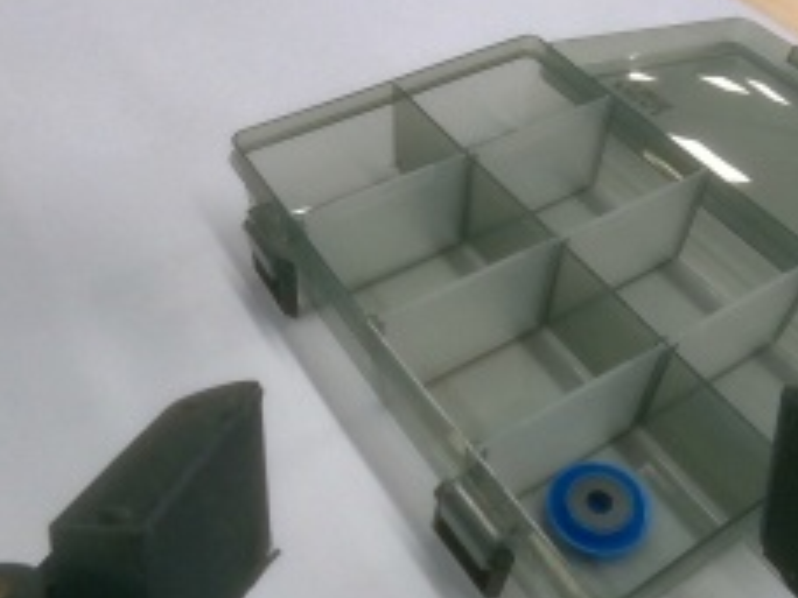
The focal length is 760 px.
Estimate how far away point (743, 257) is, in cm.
28.3
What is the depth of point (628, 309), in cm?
21.4
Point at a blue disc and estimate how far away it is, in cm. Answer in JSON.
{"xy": [593, 498], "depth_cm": 21.7}
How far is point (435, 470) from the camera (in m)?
0.219
